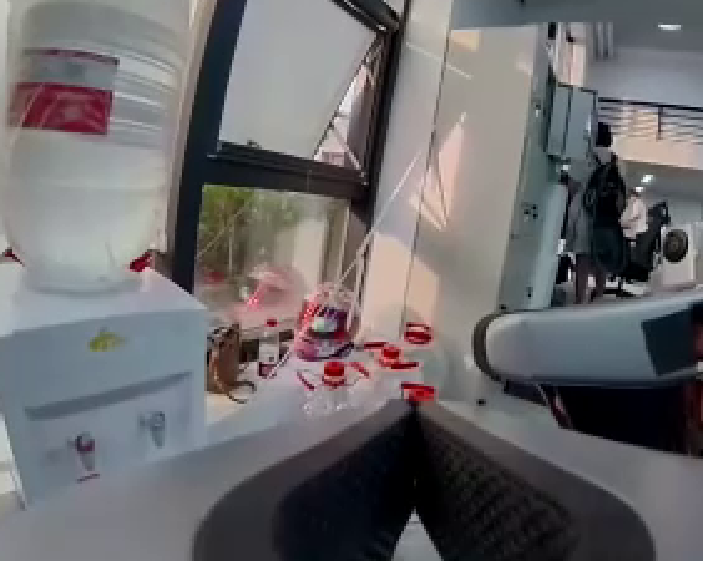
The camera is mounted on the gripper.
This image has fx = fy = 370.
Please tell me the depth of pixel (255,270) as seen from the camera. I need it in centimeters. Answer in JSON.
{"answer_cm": 168.7}
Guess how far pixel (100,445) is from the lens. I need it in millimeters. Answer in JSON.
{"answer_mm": 488}
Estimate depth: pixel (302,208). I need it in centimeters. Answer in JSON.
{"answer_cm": 177.1}
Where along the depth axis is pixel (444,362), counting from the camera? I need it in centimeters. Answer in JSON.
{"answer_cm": 156.0}
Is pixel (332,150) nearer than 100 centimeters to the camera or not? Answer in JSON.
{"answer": false}
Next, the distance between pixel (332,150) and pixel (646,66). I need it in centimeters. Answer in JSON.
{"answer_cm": 724.2}
